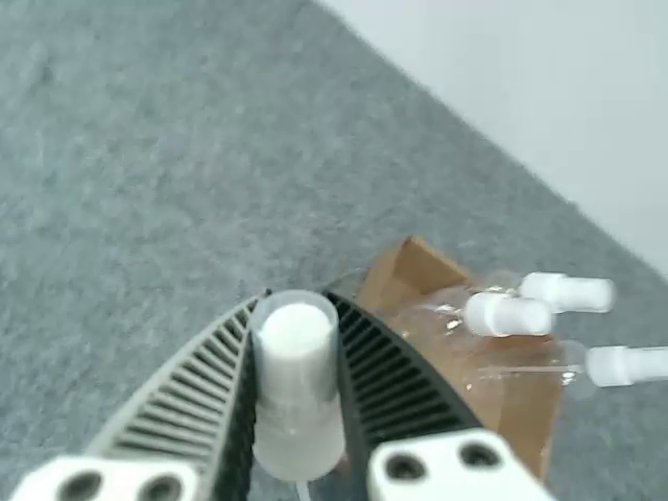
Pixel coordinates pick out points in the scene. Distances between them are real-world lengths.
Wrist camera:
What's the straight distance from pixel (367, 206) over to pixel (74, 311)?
0.215 m

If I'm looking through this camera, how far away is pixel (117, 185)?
0.305 m

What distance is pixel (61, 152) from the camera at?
0.296 m

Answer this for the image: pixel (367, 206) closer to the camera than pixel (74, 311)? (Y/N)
N

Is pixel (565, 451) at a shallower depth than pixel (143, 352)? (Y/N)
N

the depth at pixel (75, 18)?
0.325 m

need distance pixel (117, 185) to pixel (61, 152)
0.038 m

